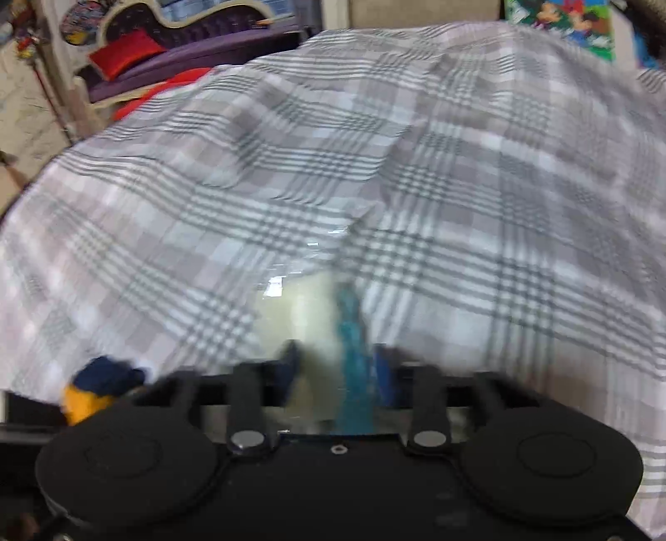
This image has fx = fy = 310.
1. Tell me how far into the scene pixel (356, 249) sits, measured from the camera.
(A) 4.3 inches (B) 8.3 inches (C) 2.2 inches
(B) 8.3 inches
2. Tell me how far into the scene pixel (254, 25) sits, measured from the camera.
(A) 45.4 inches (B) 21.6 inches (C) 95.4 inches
(A) 45.4 inches
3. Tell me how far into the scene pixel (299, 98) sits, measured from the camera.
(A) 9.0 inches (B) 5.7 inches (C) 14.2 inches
(C) 14.2 inches
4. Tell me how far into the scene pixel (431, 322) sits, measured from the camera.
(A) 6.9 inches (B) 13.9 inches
(A) 6.9 inches
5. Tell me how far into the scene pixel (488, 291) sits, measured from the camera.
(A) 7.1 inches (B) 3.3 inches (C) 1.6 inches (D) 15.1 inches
(A) 7.1 inches
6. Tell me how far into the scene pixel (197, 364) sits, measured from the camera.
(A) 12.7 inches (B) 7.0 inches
(B) 7.0 inches
